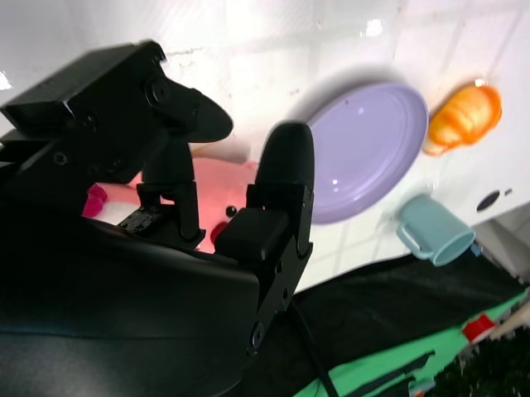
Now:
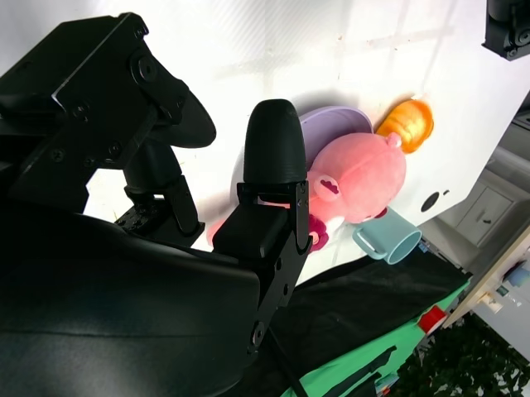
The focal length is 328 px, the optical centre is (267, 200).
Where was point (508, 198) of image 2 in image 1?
out of view
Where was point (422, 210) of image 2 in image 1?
[478, 209]
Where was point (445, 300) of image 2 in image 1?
[495, 309]
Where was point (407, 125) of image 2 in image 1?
[470, 112]
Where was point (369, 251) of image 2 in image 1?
[414, 249]
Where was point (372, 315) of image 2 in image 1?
[411, 316]
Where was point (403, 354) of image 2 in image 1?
[442, 360]
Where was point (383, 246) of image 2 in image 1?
[429, 244]
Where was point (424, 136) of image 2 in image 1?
[488, 126]
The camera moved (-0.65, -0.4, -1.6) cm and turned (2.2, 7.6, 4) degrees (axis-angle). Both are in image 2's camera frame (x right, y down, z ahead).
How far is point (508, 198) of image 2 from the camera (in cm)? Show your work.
In image 1: out of view, so can't triangulate
Depth by eye ~ 197.7 cm
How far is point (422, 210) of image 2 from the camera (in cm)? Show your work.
In image 1: (478, 209)
Lens distortion: small
Corrected for the turn = (478, 209) rotated by (-2.2, -7.6, -4) degrees = (422, 208)
Disparity in y = 208 - 210 = -2 px, too small to triangulate
Depth by eye ~ 77.0 cm
